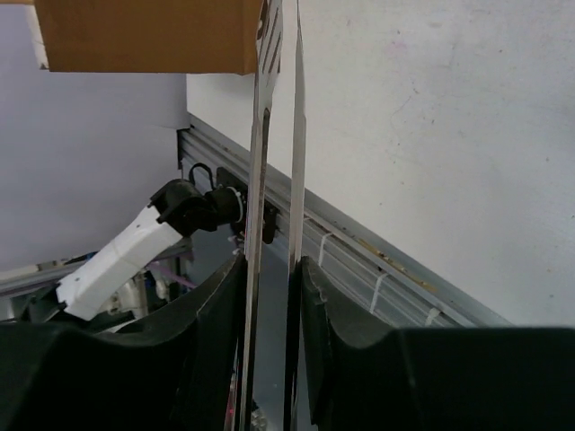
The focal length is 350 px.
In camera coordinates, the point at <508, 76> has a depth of 25.7 cm.
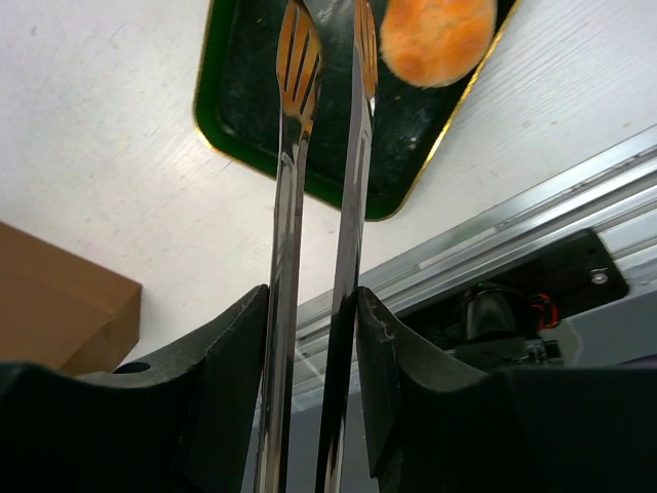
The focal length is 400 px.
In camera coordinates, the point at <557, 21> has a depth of 24.5 cm.
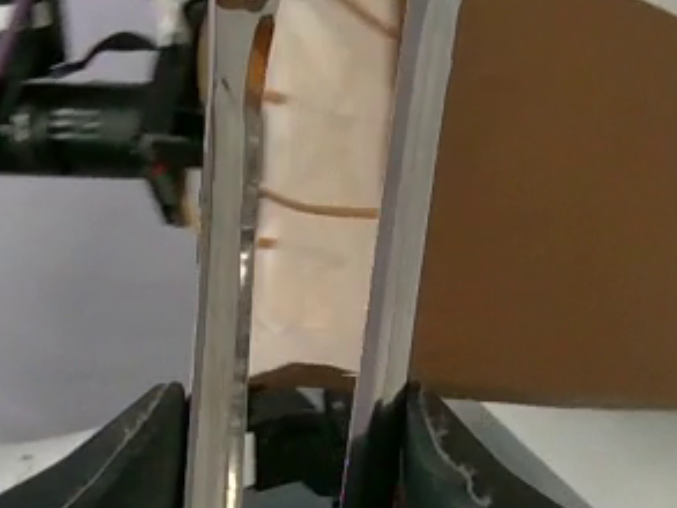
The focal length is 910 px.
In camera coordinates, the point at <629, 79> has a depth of 46.5 cm.
